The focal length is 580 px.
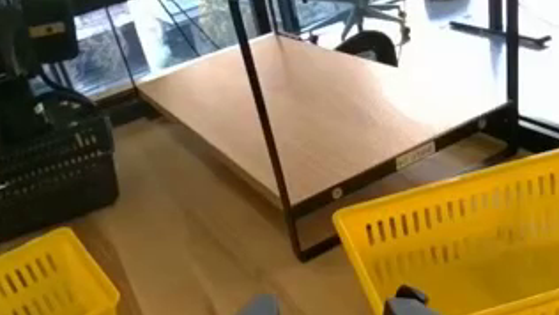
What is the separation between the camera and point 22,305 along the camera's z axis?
0.375m

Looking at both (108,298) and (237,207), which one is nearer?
(108,298)

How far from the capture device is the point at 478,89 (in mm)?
478

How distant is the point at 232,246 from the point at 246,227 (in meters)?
0.026

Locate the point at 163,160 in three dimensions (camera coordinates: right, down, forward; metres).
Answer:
(-0.123, 0.004, 0.611)

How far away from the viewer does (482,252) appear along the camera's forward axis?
34.9 cm

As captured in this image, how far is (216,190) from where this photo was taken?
52.0 cm

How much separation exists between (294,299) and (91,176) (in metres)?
0.257

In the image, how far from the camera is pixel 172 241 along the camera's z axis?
454 mm

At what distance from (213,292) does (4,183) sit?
271mm

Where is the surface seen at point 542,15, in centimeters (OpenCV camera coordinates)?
(159.4, -85.6, 356.4)

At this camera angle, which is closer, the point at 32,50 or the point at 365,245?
the point at 365,245

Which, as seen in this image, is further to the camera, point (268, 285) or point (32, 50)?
point (32, 50)

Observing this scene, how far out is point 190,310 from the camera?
0.371m

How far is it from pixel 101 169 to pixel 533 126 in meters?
0.371

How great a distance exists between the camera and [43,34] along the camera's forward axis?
0.522 metres

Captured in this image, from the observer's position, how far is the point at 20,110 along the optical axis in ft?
1.800

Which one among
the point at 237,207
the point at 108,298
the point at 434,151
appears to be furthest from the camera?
the point at 237,207

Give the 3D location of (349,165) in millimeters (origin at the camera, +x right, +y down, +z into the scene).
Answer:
(50, 6, 410)

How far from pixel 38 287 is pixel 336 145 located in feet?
0.778

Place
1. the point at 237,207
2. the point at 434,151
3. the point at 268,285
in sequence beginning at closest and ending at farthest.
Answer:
the point at 268,285, the point at 434,151, the point at 237,207

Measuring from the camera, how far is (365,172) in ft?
1.302

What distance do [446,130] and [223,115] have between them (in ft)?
0.735
